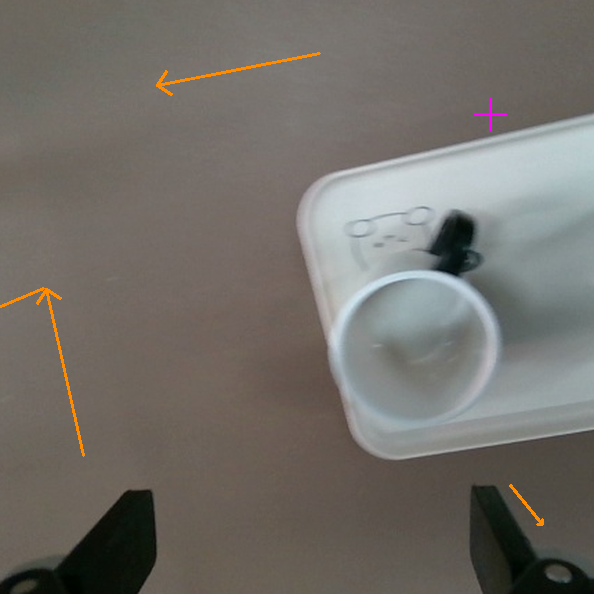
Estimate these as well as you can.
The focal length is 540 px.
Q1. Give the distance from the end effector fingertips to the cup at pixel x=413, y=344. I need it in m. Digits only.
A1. 0.239

